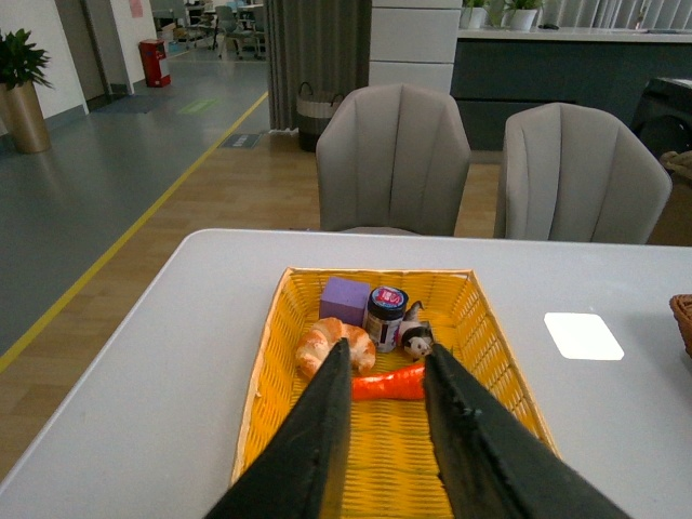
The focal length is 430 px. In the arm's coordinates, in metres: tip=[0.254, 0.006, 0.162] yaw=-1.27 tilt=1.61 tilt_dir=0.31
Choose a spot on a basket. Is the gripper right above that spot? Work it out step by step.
Basket: at (393, 481)
Where the gripper would land: below the image
Error right in the image ≈ 0.047 m
Error up in the image ≈ 0.193 m
Image right, in the arm's axes = (cos(yaw), sin(yaw)) = (cos(-1.27), sin(-1.27)) = (0.296, -0.955)
Image up, in the arm's axes = (-sin(yaw), cos(yaw)) = (0.955, 0.296)
Move = error right × image right + error up × image up = 0.047 × (0.296, -0.955) + 0.193 × (0.955, 0.296) = (0.198, 0.012) m
Goal = tip + move = (0.254, 0.006) + (0.198, 0.012) = (0.452, 0.018) m
Length of the move = √(0.198² + 0.012²) = 0.198 m
Lined up (within 0.02 m)? 0.198 ≥ 0.02, so no
